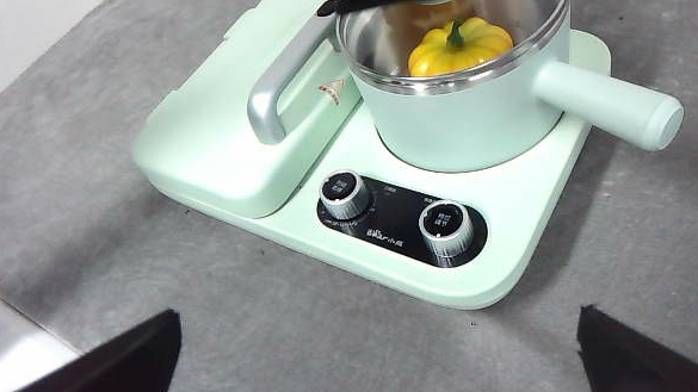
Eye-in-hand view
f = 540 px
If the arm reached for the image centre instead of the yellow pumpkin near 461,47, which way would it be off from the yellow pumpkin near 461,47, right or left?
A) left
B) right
A
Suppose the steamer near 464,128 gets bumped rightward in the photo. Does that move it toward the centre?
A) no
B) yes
A
